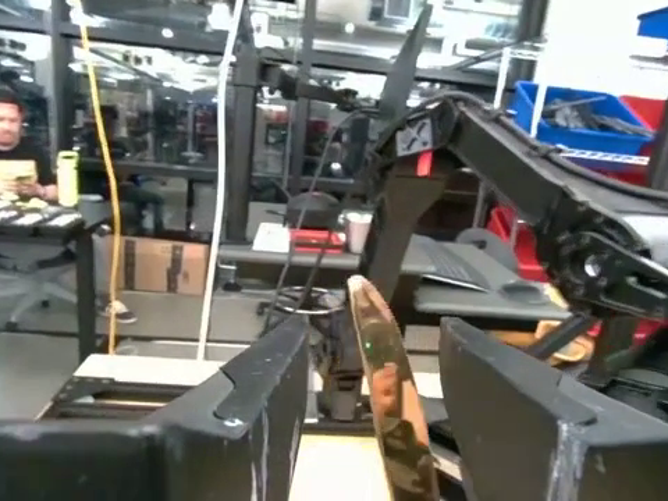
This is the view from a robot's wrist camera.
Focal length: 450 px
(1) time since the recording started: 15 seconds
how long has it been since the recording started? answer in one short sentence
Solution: it's been 15 seconds since the recording started.
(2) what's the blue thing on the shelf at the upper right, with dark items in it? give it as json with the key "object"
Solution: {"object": "bin"}
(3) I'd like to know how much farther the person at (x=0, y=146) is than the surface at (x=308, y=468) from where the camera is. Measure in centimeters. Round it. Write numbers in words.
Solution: one hundred sixty-six centimetres
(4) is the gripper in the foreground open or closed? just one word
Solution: open
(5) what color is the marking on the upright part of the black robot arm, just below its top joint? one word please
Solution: red
